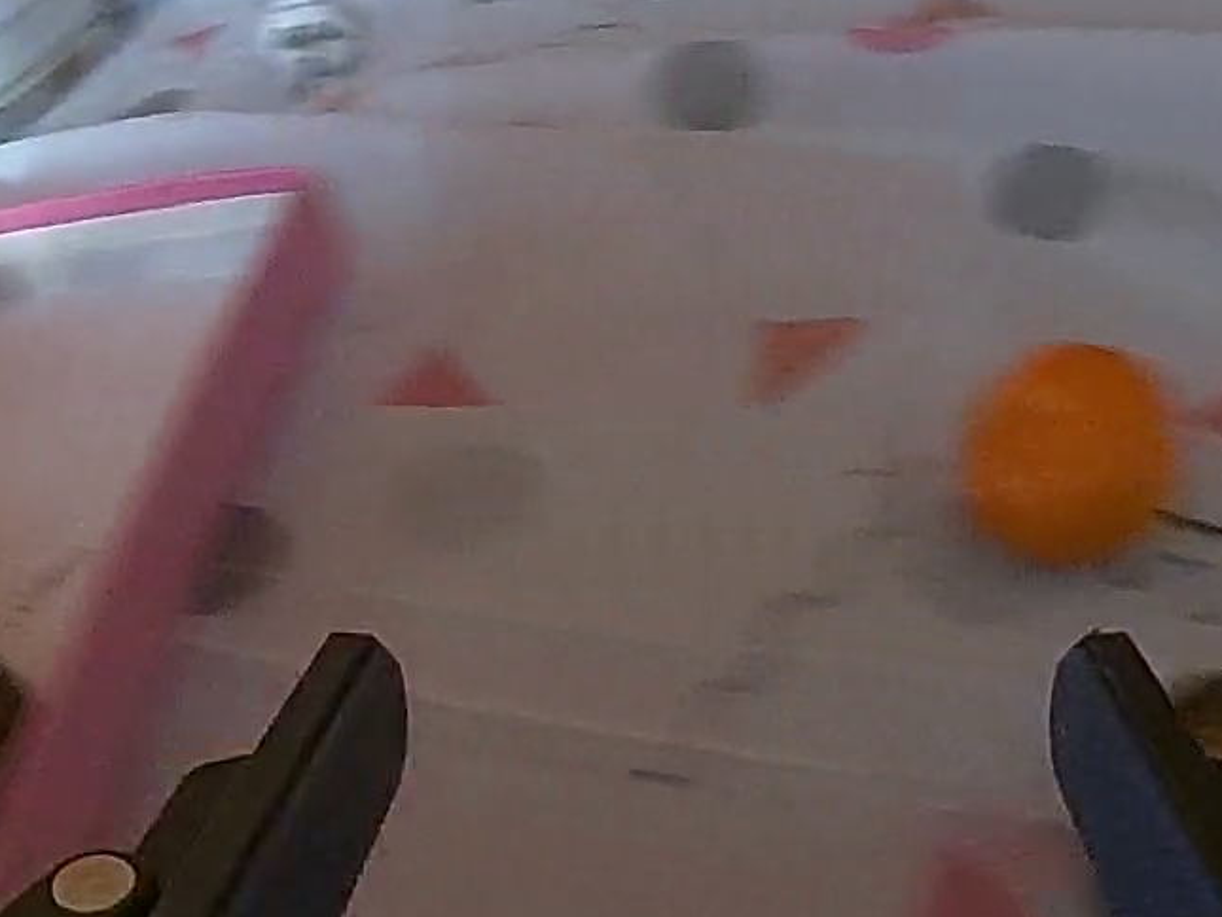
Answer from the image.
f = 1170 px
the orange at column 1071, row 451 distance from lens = 18.9cm.
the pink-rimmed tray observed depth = 27.2cm.
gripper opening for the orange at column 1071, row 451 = 3.7cm.
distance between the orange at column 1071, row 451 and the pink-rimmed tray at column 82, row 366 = 24.1cm.
